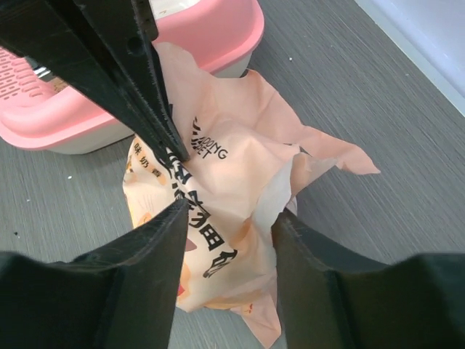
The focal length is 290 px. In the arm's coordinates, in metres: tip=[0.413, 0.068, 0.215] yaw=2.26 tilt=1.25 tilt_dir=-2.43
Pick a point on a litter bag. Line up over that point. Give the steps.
Litter bag: at (256, 156)
Spot straight below the gripper: (229, 212)
Gap right in the picture ~ 0.015 m
Gap up in the picture ~ 0.031 m
Picture right, in the arm's axes = (cos(yaw), sin(yaw)) = (cos(2.26), sin(2.26)) = (-0.636, 0.772)
Picture up, in the arm's axes = (-sin(yaw), cos(yaw)) = (-0.772, -0.636)
Move = gap right * picture right + gap up * picture up = 0.015 * (-0.636, 0.772) + 0.031 * (-0.772, -0.636) = (-0.033, -0.008) m
New position = tip + move = (0.413, 0.068) + (-0.033, -0.008) = (0.380, 0.060) m
Length of the move = sqrt((-0.033)**2 + (-0.008)**2) = 0.034 m
Lined up before moving (within 0.02 m)? 0.034 >= 0.02, so no
